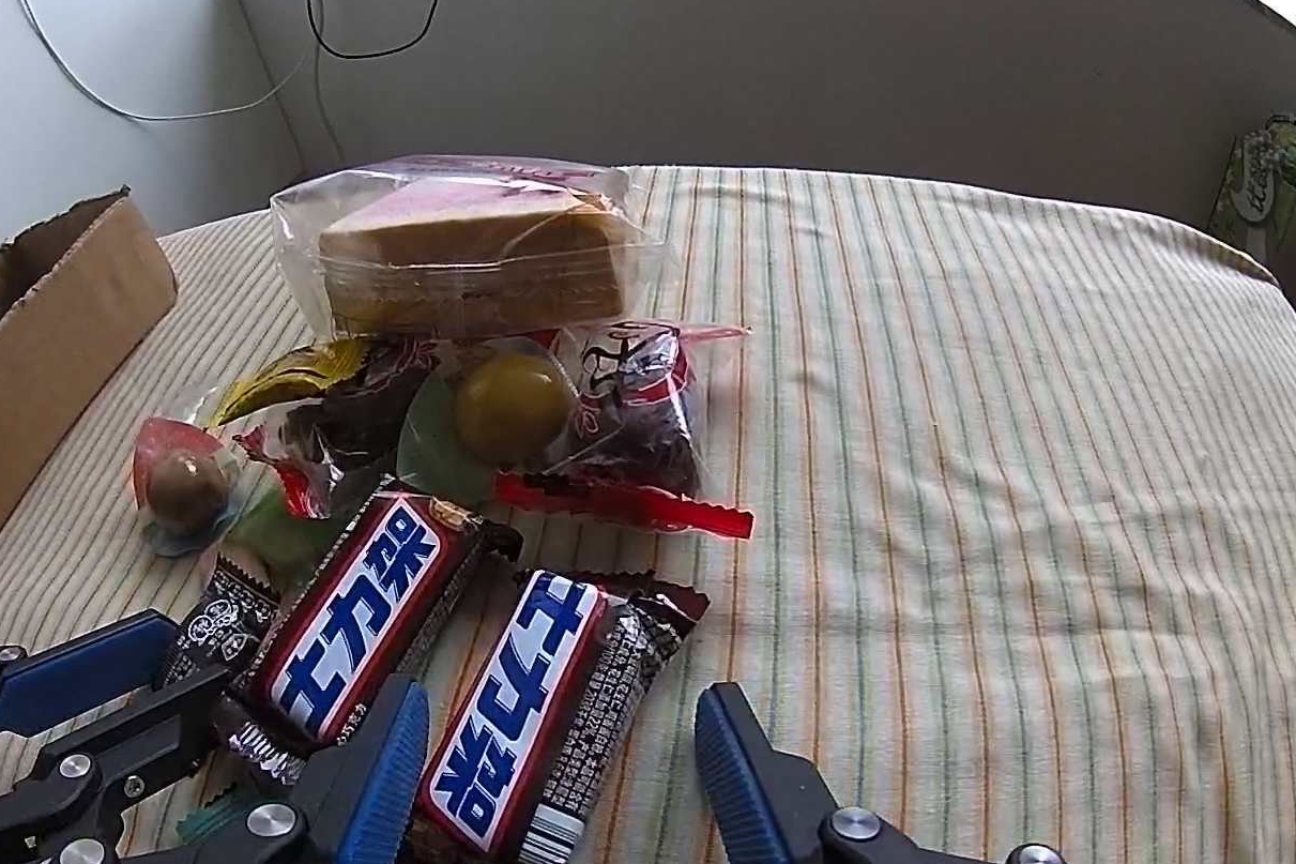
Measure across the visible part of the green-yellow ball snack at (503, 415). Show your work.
Actual span ≈ 3.0 cm
Edges: (473, 452), (551, 359)
Apparent span = √((551 − 473)² + (452 − 359)²) = 121 px
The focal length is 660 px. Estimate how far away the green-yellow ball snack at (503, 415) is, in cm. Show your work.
Distance = focal length × actual span / apparent span = 660 × 3.0 / 121 = 16.4 cm
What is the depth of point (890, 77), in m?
0.459
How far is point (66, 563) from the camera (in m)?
0.186
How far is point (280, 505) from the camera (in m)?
0.178
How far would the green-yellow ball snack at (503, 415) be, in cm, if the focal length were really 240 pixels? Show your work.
Distance = focal length × actual span / apparent span = 240 × 3.0 / 121 = 6.0 cm
